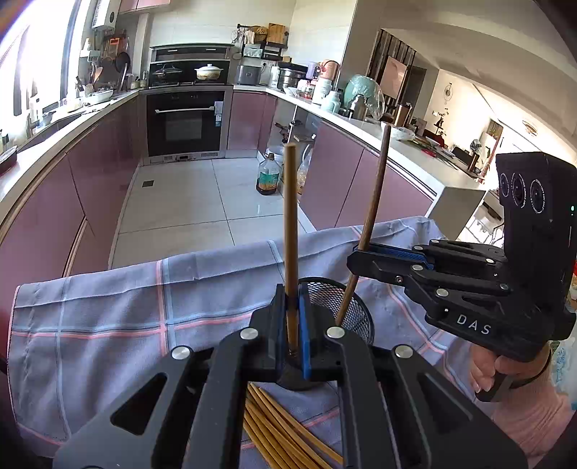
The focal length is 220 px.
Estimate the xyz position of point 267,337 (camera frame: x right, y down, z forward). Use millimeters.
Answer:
(-9, 41, 80)

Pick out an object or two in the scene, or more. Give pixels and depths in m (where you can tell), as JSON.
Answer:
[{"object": "brown chopstick", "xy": [289, 216], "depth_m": 0.108}, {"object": "cup", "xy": [335, 292]}, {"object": "blue checked cloth", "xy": [108, 317], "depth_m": 0.199}]

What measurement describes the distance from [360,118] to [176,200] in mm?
1447

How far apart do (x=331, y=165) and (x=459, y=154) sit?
2.43 meters

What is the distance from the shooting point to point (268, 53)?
77.18 inches

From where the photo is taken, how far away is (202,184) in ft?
5.90

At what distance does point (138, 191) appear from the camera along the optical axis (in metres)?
1.55

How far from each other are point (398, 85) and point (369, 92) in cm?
254.2

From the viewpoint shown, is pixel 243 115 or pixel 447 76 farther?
pixel 447 76

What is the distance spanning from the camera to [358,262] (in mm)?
161

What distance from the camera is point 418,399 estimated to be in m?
0.04

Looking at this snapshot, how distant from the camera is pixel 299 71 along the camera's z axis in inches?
62.15

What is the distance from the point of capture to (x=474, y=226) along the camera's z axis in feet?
9.77

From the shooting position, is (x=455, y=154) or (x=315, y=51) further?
(x=455, y=154)

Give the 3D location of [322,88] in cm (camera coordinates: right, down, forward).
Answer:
(24.2, -110.7, 142.4)

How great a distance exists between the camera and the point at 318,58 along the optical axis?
1.53 meters

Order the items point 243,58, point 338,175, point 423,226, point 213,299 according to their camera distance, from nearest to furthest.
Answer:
1. point 213,299
2. point 423,226
3. point 338,175
4. point 243,58

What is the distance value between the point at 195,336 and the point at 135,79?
8.488 feet
